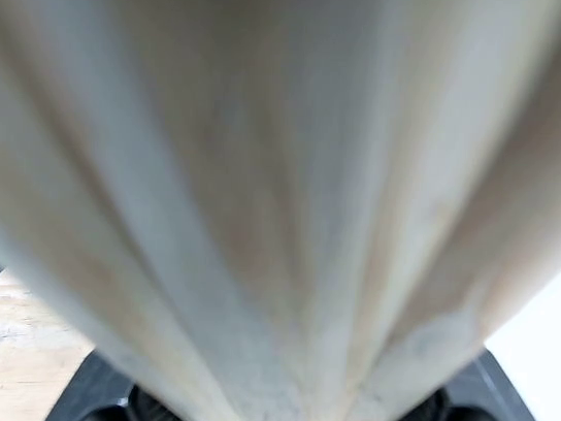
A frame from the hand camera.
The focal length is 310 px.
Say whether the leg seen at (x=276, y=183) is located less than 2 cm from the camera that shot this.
Nope
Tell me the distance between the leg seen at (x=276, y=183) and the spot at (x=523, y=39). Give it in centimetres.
3.4
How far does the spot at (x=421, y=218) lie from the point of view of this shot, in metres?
0.038
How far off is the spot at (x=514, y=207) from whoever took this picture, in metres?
0.044
